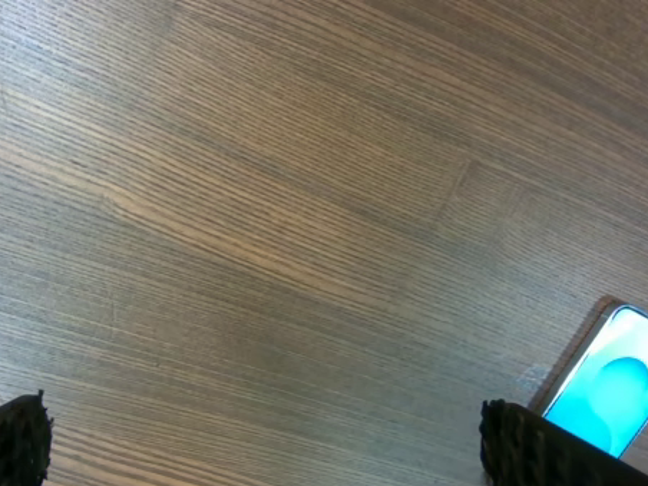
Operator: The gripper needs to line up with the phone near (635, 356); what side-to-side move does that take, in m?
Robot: That's 0.221 m right.
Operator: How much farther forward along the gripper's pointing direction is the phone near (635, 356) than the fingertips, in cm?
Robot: About 15.7 cm along the axis.
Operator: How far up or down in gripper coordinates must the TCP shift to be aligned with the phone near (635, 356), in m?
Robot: Move the gripper 0.105 m down.
